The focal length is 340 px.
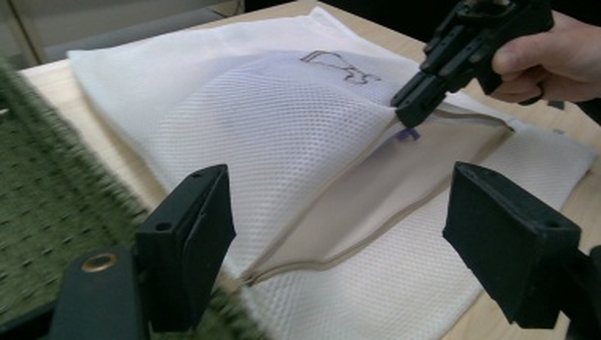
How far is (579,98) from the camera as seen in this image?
299mm

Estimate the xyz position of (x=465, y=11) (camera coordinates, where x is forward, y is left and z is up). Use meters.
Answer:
(0.276, -0.136, 0.130)

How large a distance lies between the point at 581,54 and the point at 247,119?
0.860 feet

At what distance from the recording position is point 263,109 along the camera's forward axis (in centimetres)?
26.5

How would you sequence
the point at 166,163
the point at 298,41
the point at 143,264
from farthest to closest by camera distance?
the point at 298,41 → the point at 166,163 → the point at 143,264

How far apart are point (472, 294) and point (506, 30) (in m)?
0.195

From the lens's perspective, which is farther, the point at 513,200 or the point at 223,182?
the point at 223,182

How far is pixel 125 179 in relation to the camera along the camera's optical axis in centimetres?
29.2

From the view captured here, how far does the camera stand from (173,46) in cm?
43.9

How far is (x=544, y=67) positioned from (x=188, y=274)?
1.018 feet

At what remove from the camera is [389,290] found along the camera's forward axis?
238 millimetres

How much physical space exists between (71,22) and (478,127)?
1445 millimetres

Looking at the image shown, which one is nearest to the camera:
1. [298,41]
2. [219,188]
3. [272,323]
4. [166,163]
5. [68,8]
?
[219,188]

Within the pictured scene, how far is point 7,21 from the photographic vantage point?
3.743 ft

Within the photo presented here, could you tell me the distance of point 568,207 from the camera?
0.310 metres

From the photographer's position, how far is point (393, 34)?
0.550m

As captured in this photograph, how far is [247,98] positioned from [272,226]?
10.7 centimetres

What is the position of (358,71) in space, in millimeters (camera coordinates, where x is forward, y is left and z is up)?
(329, -56, 95)

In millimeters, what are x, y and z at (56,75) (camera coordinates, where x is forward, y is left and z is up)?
(398, 283, 110)

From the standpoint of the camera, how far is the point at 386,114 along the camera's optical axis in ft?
0.855

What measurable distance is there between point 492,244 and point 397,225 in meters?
0.203

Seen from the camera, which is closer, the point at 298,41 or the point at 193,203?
the point at 193,203

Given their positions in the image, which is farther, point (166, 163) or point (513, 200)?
point (166, 163)
